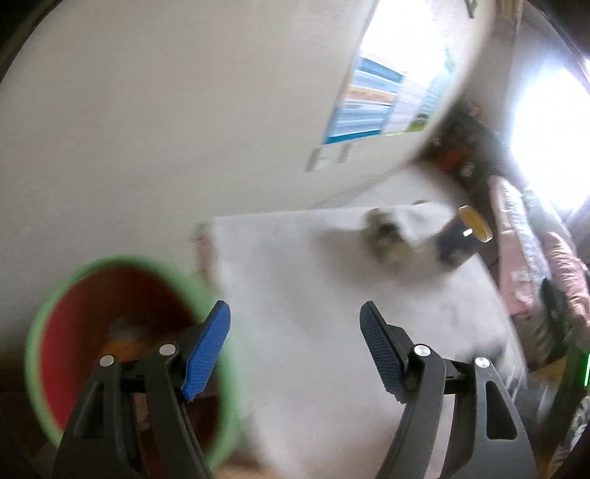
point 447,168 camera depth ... 184.9 cm.
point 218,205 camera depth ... 47.2 cm.
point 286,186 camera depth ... 61.9 cm.
